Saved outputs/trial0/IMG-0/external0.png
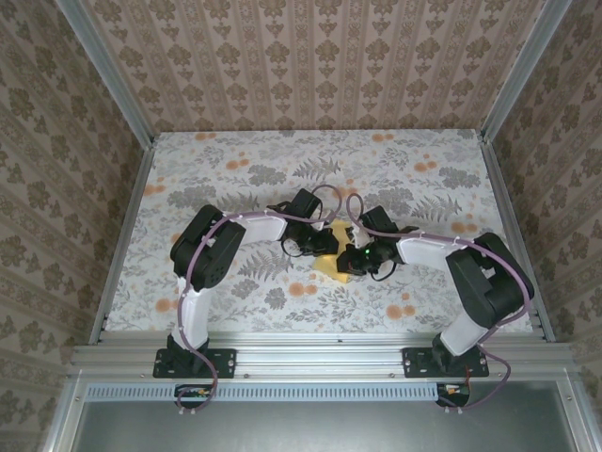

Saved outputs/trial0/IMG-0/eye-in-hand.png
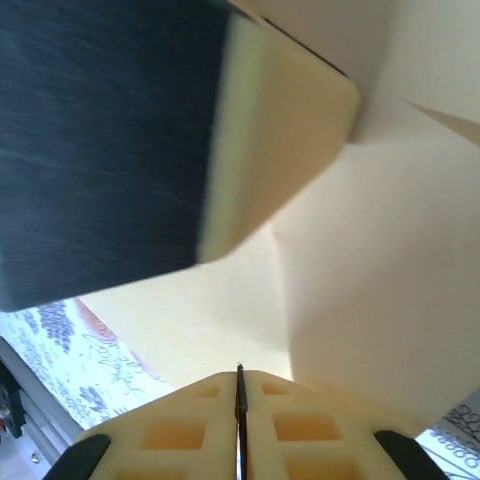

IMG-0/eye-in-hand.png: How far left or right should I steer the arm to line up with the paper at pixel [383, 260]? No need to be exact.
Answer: 0.03 metres to the right
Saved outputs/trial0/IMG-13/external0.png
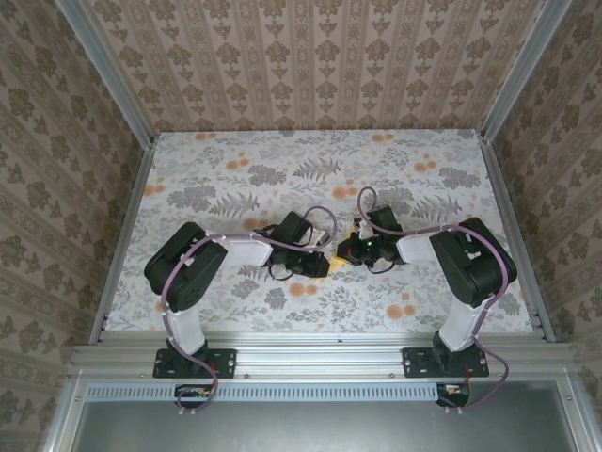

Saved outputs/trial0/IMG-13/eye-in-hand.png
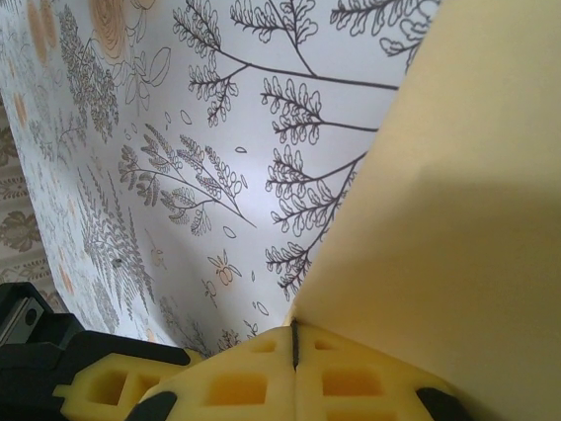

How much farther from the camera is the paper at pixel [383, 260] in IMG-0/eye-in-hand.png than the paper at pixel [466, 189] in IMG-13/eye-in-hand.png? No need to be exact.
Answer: 0.03 metres
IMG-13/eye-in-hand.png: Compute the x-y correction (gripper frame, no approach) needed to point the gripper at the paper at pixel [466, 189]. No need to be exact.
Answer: 0.02 metres to the right, 0.05 metres up
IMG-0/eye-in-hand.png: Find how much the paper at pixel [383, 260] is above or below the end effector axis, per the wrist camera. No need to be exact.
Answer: 0.03 metres up
